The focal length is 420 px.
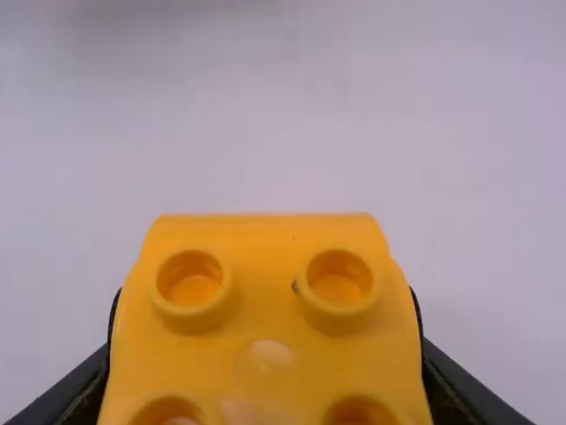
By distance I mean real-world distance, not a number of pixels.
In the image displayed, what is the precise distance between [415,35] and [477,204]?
5.36 inches

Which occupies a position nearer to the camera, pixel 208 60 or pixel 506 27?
pixel 208 60

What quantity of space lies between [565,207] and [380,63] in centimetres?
11.8

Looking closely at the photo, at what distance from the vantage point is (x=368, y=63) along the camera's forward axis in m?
0.231

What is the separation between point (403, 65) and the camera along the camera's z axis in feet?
0.755

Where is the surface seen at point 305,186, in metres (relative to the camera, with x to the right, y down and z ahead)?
(0.009, -0.011, 0.169)

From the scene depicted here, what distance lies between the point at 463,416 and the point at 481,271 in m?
0.092

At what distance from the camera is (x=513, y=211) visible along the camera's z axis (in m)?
0.162

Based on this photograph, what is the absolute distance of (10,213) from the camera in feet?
0.514

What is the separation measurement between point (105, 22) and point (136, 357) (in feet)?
0.853

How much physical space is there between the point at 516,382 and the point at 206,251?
10.2cm

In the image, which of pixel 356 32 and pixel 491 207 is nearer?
pixel 491 207

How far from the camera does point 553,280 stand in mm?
143

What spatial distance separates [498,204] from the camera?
16.5cm

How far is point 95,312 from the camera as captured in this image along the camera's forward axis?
13.1 cm

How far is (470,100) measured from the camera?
0.687 ft

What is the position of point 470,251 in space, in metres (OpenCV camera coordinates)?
(0.065, 0.014, 0.150)

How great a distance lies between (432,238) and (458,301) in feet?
0.082

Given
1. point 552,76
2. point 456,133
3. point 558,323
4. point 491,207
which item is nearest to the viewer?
point 558,323

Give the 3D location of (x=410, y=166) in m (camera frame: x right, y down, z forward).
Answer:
(0.053, -0.019, 0.178)

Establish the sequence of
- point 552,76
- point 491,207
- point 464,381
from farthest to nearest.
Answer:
1. point 552,76
2. point 491,207
3. point 464,381

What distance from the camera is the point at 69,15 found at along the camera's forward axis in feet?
0.871

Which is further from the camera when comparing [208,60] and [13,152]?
[208,60]
